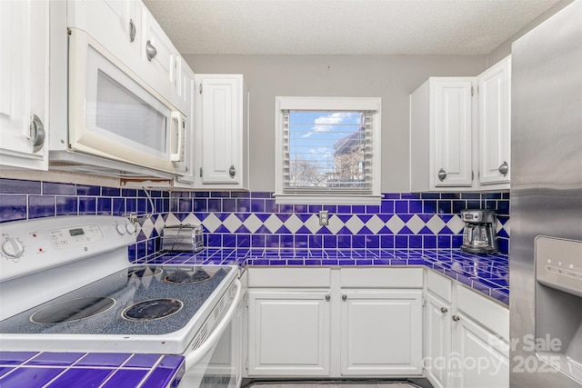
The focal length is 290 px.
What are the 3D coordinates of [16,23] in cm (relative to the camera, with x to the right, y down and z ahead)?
(-65, -40, 68)

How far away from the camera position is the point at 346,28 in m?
1.94

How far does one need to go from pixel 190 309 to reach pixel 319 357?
120 cm

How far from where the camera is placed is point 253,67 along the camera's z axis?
2.29 m

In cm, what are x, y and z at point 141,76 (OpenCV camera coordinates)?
(-58, -46, 112)

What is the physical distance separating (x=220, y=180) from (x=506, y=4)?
2.05m

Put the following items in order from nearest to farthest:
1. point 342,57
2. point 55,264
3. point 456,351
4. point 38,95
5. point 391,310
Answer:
point 38,95 → point 55,264 → point 456,351 → point 391,310 → point 342,57

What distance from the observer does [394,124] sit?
91.0 inches

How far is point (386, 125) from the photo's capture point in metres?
2.31

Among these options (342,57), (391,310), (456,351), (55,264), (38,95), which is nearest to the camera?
(38,95)

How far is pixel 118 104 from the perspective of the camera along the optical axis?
38.9 inches

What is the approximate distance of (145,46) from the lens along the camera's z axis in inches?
47.1

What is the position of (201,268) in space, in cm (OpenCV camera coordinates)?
(-50, 42, 161)

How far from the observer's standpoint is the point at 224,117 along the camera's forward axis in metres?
1.97

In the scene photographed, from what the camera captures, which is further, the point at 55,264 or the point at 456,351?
the point at 456,351

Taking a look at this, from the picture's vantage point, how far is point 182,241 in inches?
79.5

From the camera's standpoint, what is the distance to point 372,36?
80.2 inches

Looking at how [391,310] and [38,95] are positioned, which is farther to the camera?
[391,310]

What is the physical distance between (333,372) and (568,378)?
143 cm

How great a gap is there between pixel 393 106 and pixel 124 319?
2.22m

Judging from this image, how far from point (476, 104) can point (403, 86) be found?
0.57 meters

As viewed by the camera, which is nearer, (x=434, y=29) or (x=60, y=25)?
(x=60, y=25)

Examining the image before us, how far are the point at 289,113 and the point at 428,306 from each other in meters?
1.68
